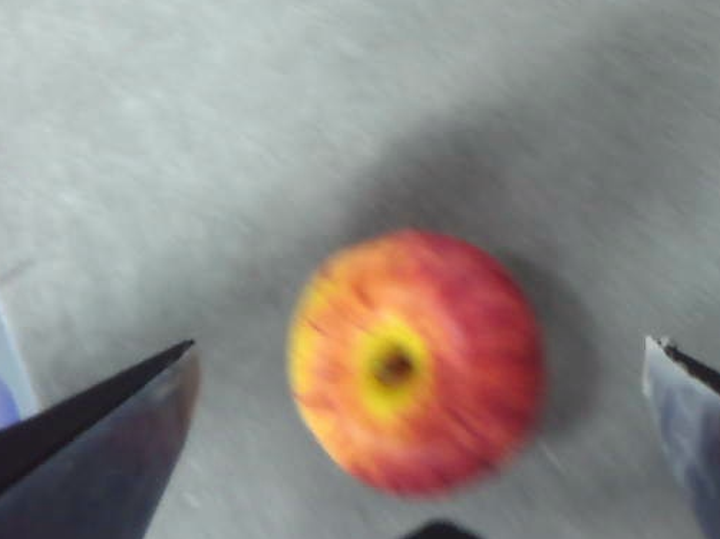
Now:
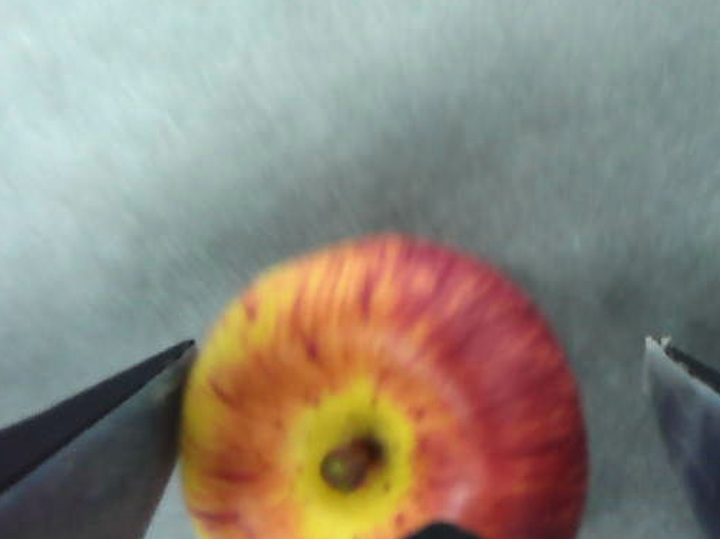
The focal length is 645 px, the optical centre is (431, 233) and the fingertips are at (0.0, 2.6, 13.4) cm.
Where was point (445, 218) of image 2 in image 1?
[465, 221]
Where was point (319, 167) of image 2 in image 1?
[372, 184]
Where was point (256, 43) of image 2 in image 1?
[324, 94]
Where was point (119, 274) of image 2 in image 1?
[237, 265]
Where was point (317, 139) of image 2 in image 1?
[370, 163]
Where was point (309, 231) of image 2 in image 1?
[367, 231]
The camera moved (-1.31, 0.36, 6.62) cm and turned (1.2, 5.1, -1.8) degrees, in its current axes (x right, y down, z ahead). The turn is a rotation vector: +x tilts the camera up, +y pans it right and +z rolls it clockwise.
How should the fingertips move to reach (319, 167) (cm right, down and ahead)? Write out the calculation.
Match in image 1: (372, 184)
Lens distortion: small
With the camera's turn undone = (372, 184) rotated by (-1.2, -5.1, 1.8) degrees = (315, 194)
Disparity in y = 194 - 167 = 27 px
Pixels from centre = 194 - 233 = -39 px
Depth = (focal length × move down - pixels from centre × move ahead) / disparity = (645 × 0.36 - (-39) × 6.62) / 27 = (232.2 - (-258.18)) / 27 = 490.38 / 27 = 18.2 cm
Right of the camera = (x - centre x) × depth / focal length = (319 - 431) × 18.2 / 645 = -3.2 cm
Down from the camera = (y - centre y) × depth / focal length = (167 - 233) × 18.2 / 645 = -1.9 cm
Offset = (right, down, depth) - fingertips = (-3.2, -1.9, 18.2) - (0.0, 2.6, 13.4) = (-3.2, -4.5, 4.8) cm
Would closing now pinch that exact spot? no
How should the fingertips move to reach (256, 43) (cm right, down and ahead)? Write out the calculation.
Match in image 1: (324, 94)
Lens distortion: small
With the camera's turn undone = (324, 94) rotated by (-1.2, -5.1, 1.8) degrees = (269, 101)
Disparity in y = 101 - 43 = 58 px
Pixels from centre = 101 - 233 = -132 px
Depth = (focal length × move down - pixels from centre × move ahead) / disparity = (645 × 0.36 - (-132) × 6.62) / 58 = (232.2 - (-873.84)) / 58 = 1106.04 / 58 = 19.1 cm
Right of the camera = (x - centre x) × depth / focal length = (256 - 431) × 19.1 / 645 = -5.2 cm
Down from the camera = (y - centre y) × depth / focal length = (43 - 233) × 19.1 / 645 = -5.6 cm
Offset = (right, down, depth) - fingertips = (-5.2, -5.6, 19.1) - (0.0, 2.6, 13.4) = (-5.2, -8.2, 5.7) cm
Would closing now pinch that exact spot? no
